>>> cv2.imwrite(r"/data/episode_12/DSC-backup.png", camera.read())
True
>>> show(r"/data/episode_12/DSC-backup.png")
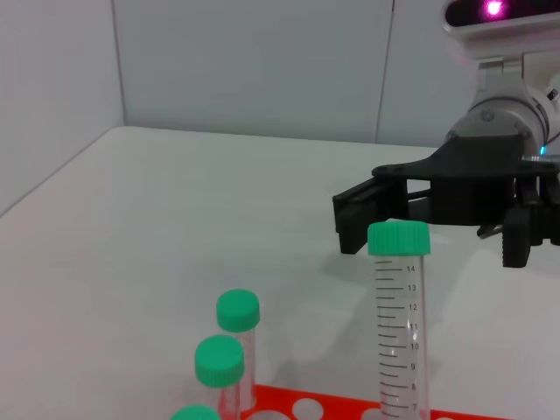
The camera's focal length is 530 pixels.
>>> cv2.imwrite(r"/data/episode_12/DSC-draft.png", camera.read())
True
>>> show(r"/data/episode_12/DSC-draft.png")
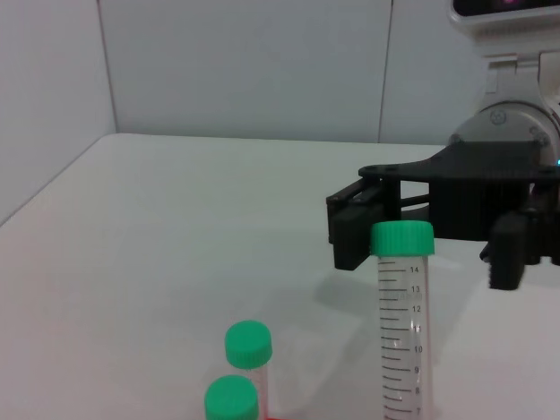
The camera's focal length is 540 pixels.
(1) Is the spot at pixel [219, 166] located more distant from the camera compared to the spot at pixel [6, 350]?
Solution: Yes.
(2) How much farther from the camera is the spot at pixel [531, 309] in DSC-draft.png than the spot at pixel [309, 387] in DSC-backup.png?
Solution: 8.6 centimetres.
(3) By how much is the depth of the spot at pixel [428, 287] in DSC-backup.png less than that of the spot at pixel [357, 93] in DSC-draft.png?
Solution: 25.0 centimetres.
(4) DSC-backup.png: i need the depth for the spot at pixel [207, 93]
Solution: 74.8 centimetres.
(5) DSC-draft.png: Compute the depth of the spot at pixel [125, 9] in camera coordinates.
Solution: 66.9 centimetres.
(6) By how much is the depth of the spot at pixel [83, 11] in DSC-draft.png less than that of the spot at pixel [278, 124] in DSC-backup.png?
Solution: 13.4 centimetres.
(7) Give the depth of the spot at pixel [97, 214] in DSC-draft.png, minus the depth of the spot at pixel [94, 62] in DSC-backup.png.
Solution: -9.5 centimetres.
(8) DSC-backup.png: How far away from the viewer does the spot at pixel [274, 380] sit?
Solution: 36.6 centimetres.
